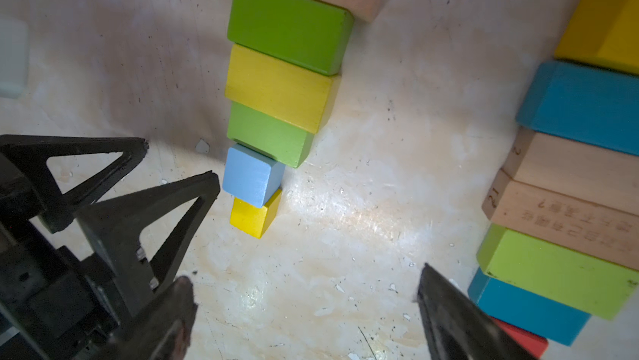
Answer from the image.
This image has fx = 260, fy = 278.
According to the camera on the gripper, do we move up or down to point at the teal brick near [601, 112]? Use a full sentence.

To point right at the teal brick near [601, 112], the image-frame shift for the gripper is up.

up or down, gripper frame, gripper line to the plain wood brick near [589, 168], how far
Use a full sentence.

For the arm to point straight at the plain wood brick near [589, 168], its up/down shift in the gripper's own frame is 0.024 m up.

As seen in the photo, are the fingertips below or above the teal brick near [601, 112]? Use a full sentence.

The fingertips appear below the teal brick near [601, 112] in the photo.

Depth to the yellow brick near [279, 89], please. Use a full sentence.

The estimated depth of the yellow brick near [279, 89] from the camera is 0.141 m.

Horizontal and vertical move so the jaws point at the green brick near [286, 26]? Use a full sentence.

The sideways and vertical offset from the gripper's axis to the green brick near [286, 26] is 0.012 m to the left and 0.079 m up.

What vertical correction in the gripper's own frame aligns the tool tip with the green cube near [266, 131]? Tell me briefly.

Go 0.024 m up.

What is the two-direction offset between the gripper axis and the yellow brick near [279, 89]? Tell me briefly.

It's 0.017 m to the left and 0.049 m up.

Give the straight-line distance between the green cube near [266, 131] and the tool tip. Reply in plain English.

Distance from the fingertips to the green cube near [266, 131]: 0.085 m.

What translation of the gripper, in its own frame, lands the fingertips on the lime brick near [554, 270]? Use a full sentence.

Move the gripper 0.130 m to the right, 0.029 m down and 0.031 m forward.

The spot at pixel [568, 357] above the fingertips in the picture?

No.

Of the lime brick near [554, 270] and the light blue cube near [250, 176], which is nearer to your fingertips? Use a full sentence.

Between the lime brick near [554, 270] and the light blue cube near [250, 176], the closer to the fingers is the light blue cube.

